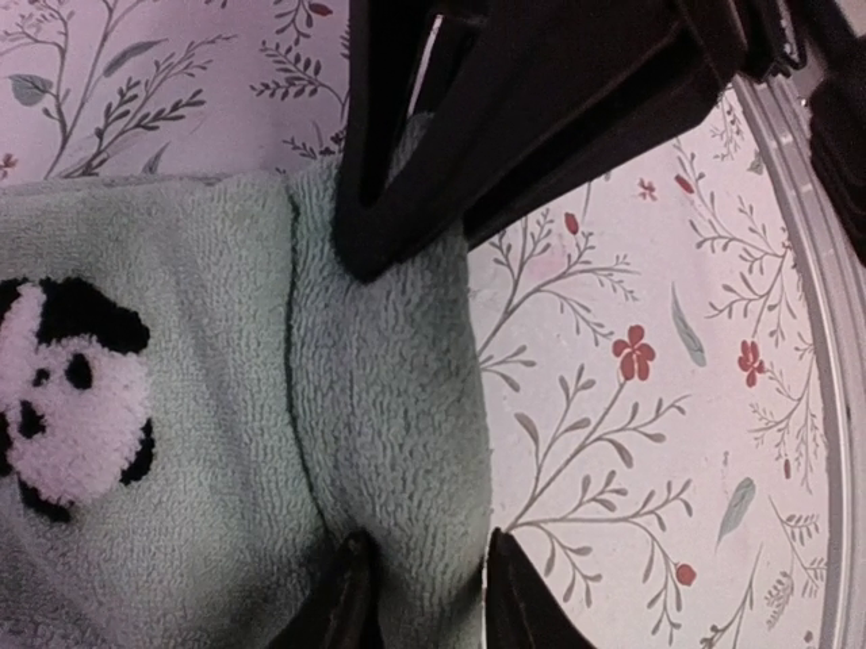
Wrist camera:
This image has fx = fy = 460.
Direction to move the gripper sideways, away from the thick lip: left.
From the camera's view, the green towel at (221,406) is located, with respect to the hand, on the left.
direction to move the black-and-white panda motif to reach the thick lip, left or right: right
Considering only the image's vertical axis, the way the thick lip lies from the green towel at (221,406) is up.
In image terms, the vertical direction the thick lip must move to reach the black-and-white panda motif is down.
